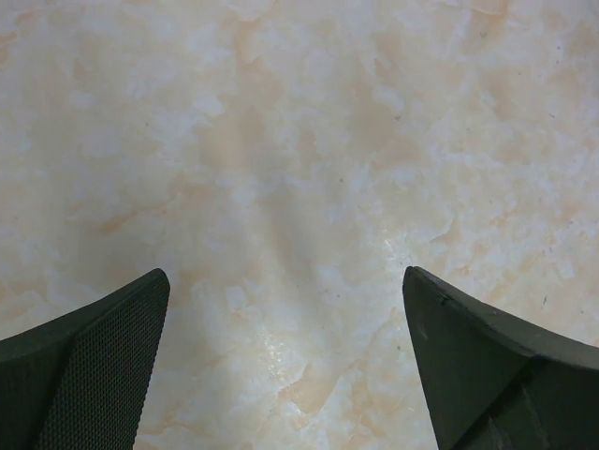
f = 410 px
Which one is closer to the lens, the spot at pixel (x=159, y=381) or the spot at pixel (x=543, y=381), in this image?
It's the spot at pixel (x=543, y=381).
How far away does the spot at pixel (x=465, y=78) sit from the point where this was shot?
That's 31.0 cm.
I'd like the distance from the camera to the spot at pixel (x=590, y=201).
Roughly 32.4 cm from the viewpoint.
Guess how far the spot at pixel (x=574, y=64) is from the lens.
33.0 cm or so.
